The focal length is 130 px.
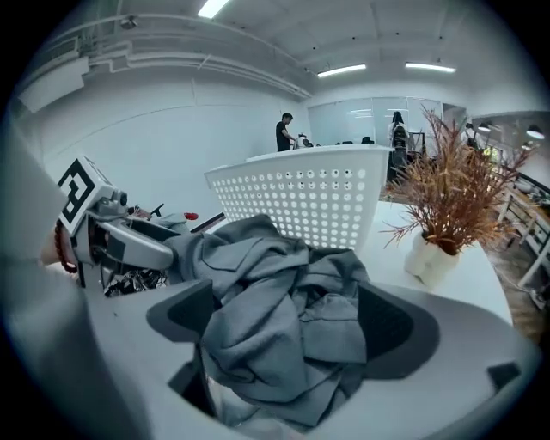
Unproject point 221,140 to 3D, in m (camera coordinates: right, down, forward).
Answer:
(-1.126, -1.562, 2.213)

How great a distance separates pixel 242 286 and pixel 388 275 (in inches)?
10.17

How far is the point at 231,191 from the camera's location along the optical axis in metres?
0.254

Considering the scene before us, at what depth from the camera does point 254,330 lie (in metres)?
0.089

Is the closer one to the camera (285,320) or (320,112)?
(285,320)

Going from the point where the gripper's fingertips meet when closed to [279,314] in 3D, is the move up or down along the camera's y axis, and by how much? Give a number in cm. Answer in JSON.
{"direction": "down", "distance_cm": 3.2}

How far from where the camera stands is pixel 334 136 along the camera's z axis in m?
3.809

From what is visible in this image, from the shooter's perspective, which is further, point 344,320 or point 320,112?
point 320,112

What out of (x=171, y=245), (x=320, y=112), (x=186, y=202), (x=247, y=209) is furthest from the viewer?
(x=320, y=112)

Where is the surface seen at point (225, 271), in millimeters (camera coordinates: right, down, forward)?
(-59, 58, 133)

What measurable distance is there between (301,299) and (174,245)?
0.534 feet

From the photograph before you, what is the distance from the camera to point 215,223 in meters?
2.416

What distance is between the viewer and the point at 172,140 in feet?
5.193

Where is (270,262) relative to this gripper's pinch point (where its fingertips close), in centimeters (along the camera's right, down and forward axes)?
(-0.2, -0.4, 3.7)

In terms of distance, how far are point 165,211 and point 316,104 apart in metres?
5.346

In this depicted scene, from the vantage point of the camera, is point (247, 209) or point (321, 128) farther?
point (321, 128)

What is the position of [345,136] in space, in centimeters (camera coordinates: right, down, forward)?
(223.4, -278.9, 362.6)

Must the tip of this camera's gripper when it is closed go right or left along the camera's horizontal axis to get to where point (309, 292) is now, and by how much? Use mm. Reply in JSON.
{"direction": "right", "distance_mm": 42}

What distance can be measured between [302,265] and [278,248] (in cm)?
3.6

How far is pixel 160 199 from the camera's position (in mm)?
1660

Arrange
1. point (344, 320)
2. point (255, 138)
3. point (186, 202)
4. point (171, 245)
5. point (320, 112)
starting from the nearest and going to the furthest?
point (344, 320), point (171, 245), point (186, 202), point (255, 138), point (320, 112)

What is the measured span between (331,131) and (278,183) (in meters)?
4.999

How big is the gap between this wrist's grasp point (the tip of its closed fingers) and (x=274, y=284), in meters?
0.022

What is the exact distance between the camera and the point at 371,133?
3107 millimetres

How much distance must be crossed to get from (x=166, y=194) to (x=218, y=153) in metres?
1.229

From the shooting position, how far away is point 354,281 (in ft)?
0.444

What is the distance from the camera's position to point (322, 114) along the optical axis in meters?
3.640
